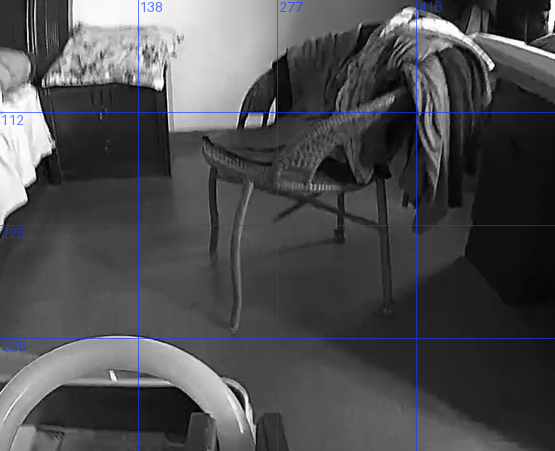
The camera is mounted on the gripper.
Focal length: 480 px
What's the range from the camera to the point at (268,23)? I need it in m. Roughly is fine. Approx. 2.1 m.
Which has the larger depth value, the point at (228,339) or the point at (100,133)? The point at (100,133).
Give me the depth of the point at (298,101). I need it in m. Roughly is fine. Approx. 1.3 m.
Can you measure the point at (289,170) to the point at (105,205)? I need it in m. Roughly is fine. Approx. 1.0 m.
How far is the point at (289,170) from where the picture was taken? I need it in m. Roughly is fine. Approx. 1.0 m.
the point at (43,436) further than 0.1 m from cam Yes.
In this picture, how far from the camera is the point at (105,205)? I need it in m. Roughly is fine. Approx. 1.7 m.
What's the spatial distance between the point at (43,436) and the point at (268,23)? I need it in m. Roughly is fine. Approx. 2.2 m.
